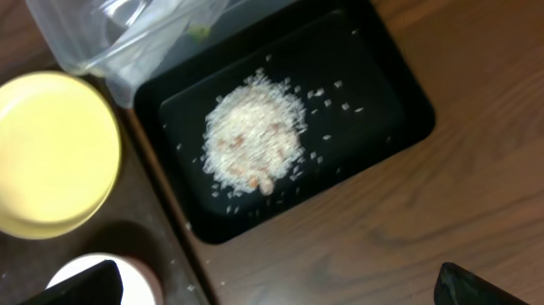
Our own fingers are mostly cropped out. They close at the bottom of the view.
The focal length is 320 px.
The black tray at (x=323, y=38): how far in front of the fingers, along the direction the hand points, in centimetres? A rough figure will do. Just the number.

32

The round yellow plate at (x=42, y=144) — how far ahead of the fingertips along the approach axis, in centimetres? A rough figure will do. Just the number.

28

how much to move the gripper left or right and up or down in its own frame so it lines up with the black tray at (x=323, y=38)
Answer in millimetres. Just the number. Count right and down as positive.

[+54, -62]

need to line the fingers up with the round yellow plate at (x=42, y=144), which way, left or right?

left

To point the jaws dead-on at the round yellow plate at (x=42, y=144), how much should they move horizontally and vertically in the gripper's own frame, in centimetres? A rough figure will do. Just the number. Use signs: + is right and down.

[-27, +5]

